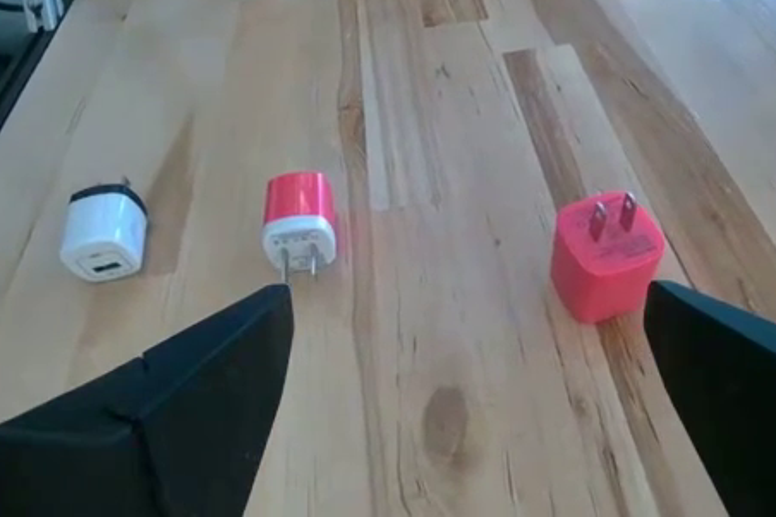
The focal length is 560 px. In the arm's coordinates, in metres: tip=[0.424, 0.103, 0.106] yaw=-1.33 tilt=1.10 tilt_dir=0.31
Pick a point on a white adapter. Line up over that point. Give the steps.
White adapter: at (102, 249)
Going straight down, the gripper lands at: (507, 479)
Gap right in the image ≈ -0.169 m
Gap up in the image ≈ 0.092 m
Image right, in the arm's axes = (cos(yaw), sin(yaw)) = (cos(-1.33), sin(-1.33)) = (0.238, -0.971)
Image up, in the arm's axes = (-sin(yaw), cos(yaw)) = (0.971, 0.238)
Move = gap right × image right + gap up × image up = -0.169 × (0.238, -0.971) + 0.092 × (0.971, 0.238) = (0.049, 0.186) m
Target = tip + move = (0.424, 0.103) + (0.049, 0.186) = (0.473, 0.289) m
Distance to move = √(0.049² + 0.186²) = 0.192 m
Lined up already (within 0.02 m)? 0.192 ≥ 0.02, so no
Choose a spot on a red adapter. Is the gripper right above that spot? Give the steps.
Red adapter: at (610, 239)
Going straight down, the gripper lands at: (507, 479)
Gap right in the image ≈ 0.046 m
Gap up in the image ≈ 0.071 m
Image right, in the arm's axes = (cos(yaw), sin(yaw)) = (cos(-1.33), sin(-1.33)) = (0.238, -0.971)
Image up, in the arm's axes = (-sin(yaw), cos(yaw)) = (0.971, 0.238)
Move = gap right × image right + gap up × image up = 0.046 × (0.238, -0.971) + 0.071 × (0.971, 0.238) = (0.080, -0.028) m
Target = tip + move = (0.424, 0.103) + (0.080, -0.028) = (0.504, 0.075) m
Distance to move = √(0.080² + (-0.028)²) = 0.085 m
Lined up (within 0.02 m)? 0.085 ≥ 0.02, so no
